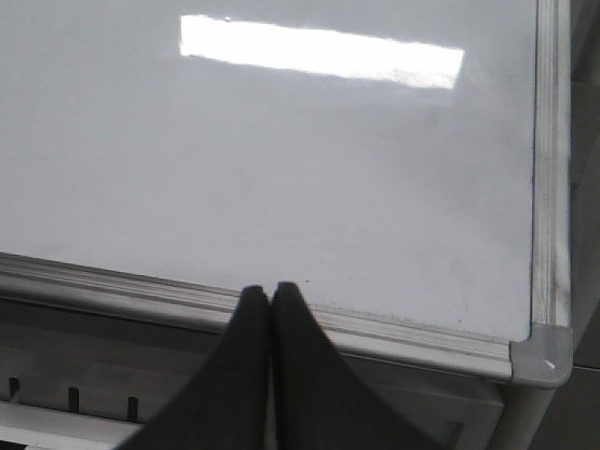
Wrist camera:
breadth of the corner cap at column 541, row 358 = 3.1 cm
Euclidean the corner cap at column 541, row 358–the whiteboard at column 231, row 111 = 20.5 cm
